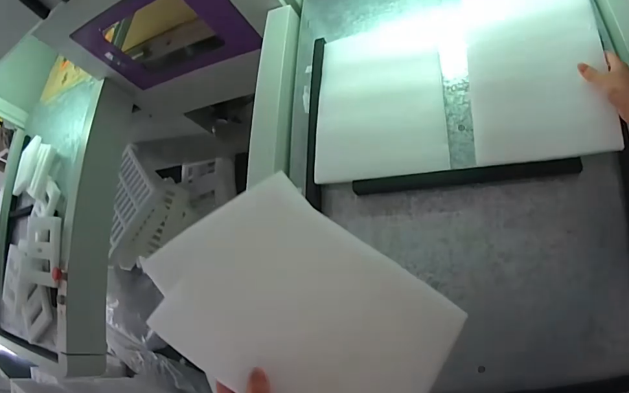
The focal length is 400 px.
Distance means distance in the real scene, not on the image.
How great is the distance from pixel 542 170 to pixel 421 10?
16.01 inches

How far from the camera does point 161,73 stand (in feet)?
3.747

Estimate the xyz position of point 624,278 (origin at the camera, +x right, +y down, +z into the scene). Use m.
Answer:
(0.465, 0.130, 0.464)

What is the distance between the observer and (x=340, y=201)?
0.687m

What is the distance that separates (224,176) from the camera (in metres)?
1.832

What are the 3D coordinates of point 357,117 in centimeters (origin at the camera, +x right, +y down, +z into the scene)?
(7.5, -14.0, 69.8)

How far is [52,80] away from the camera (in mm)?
1461

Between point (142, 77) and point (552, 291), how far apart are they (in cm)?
120.9

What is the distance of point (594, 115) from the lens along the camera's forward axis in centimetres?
45.3

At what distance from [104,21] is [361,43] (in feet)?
2.270

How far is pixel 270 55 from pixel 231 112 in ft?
2.324

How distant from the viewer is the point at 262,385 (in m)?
0.367

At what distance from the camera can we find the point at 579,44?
18.69 inches

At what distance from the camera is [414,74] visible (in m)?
0.685

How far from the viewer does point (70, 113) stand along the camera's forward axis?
4.020 ft

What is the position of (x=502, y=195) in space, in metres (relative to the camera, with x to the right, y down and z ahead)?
(0.296, -0.002, 0.582)
